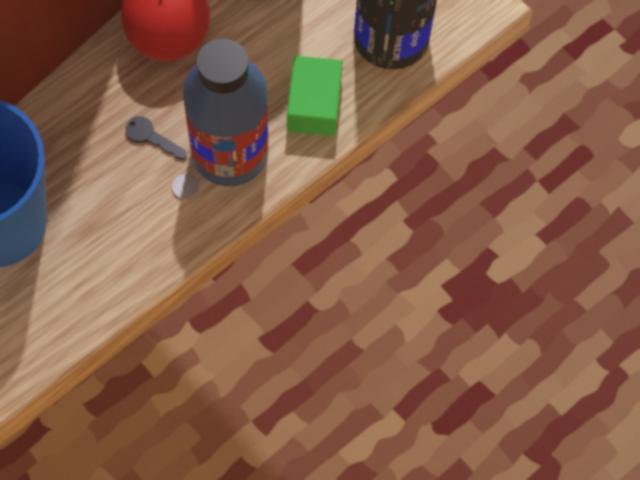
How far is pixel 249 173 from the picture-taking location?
883mm

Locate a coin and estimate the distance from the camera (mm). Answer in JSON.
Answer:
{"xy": [185, 186], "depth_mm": 889}

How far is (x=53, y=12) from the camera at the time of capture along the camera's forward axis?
87.3 cm

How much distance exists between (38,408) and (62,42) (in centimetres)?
24.7

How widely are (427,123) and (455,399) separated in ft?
1.307

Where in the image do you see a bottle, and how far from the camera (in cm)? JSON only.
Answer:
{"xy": [226, 114], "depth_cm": 81.0}

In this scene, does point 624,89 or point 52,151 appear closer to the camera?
point 52,151

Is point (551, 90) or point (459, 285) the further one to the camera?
point (551, 90)

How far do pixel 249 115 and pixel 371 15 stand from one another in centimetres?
11.8

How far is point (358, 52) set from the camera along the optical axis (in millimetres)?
930

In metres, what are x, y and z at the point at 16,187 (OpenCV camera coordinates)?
(-0.199, -0.034, 0.883)

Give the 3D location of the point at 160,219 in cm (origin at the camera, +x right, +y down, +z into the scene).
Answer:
(-10.4, -1.3, 88.1)

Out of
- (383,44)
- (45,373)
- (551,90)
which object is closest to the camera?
(45,373)

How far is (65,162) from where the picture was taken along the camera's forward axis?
0.896 metres

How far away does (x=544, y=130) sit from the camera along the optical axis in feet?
6.155

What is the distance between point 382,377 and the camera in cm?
173.0

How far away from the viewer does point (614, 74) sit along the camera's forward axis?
191.4cm

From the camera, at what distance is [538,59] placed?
1921 mm

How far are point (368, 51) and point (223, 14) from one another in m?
0.109
